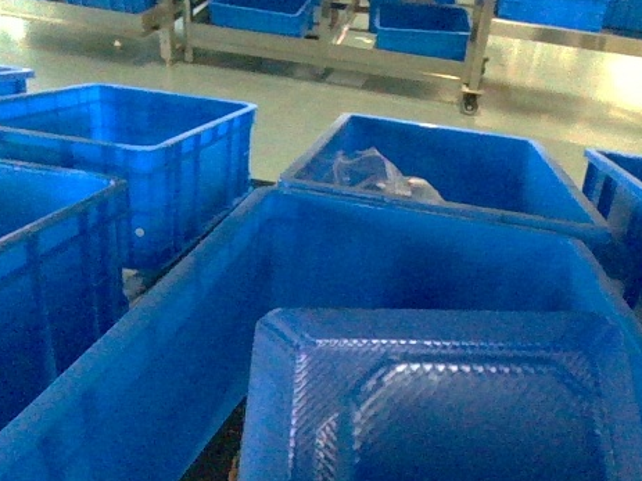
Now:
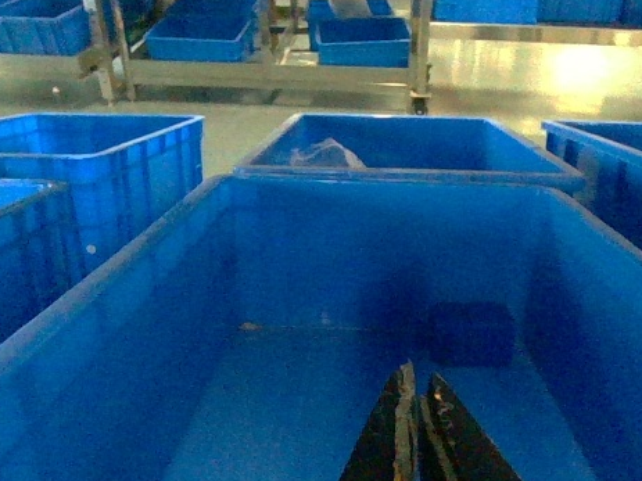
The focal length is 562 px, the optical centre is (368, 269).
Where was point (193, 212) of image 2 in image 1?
[237, 230]
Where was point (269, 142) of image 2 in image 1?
[315, 148]
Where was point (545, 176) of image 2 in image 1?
[572, 225]
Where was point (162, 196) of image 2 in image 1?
[209, 183]
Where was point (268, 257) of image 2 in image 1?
[301, 267]
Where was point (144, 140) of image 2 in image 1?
[199, 131]
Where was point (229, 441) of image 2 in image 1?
hidden
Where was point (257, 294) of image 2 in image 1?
[286, 300]
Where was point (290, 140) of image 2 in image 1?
[336, 144]
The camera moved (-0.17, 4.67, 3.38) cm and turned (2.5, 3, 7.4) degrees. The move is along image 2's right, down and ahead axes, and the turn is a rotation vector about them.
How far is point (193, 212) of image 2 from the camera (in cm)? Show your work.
In image 1: (237, 230)
Lens distortion: small
Corrected for the turn = (237, 230) rotated by (-2.5, -3, -7.4) degrees = (203, 273)
Parallax in y = 273 - 212 = 61 px
Pixels from centre = 273 - 269 = 4 px
Depth = (focal length * move down - pixels from centre * move ahead) / parallax = (562 * 4.67 - 4 * 3.38) / 61 = (2624.54 - 13.52) / 61 = 2611.02 / 61 = 42.8 cm
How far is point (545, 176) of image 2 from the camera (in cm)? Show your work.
In image 1: (572, 225)
Lens distortion: small
Corrected for the turn = (572, 225) rotated by (-2.5, -3, -7.4) degrees = (533, 227)
Parallax in y = 227 - 176 = 51 px
Pixels from centre = 227 - 269 = -42 px
Depth = (focal length * move down - pixels from centre * move ahead) / parallax = (562 * 4.67 - (-42) * 3.38) / 51 = (2624.54 - (-141.96)) / 51 = 2766.5 / 51 = 54.2 cm
